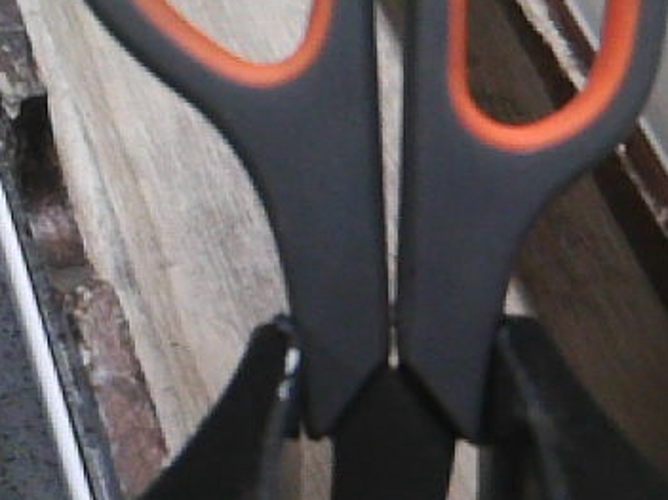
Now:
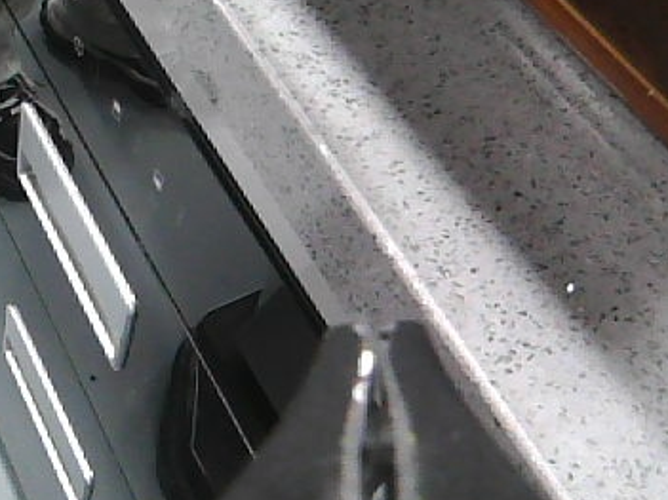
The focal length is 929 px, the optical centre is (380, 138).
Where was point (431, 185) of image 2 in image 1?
out of view
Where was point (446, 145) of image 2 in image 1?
out of view
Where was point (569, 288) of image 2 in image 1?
out of view
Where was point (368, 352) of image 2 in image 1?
on the gripper
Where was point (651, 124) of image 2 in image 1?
out of view
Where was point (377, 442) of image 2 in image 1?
on the gripper
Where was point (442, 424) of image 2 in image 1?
on the gripper
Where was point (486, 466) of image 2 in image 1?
on the gripper
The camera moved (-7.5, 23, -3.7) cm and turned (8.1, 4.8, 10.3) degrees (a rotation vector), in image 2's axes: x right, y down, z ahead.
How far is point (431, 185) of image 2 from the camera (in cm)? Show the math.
Same point in image 1: out of view, so can't triangulate
Estimated depth ~ 29.4 cm
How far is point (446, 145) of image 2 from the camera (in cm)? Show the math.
Same point in image 1: out of view, so can't triangulate
Estimated depth ~ 30.8 cm
